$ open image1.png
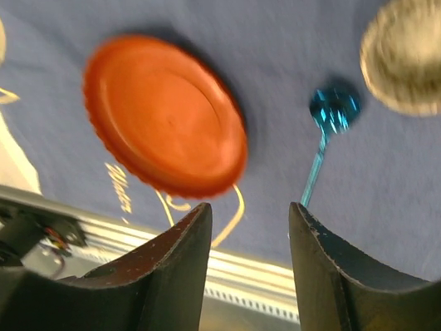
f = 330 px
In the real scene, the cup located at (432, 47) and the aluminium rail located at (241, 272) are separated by 14.6 in, point to point.
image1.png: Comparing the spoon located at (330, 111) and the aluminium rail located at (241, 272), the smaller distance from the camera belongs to the spoon.
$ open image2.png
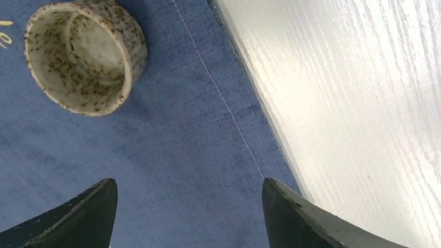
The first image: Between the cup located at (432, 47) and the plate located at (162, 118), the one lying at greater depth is the plate.
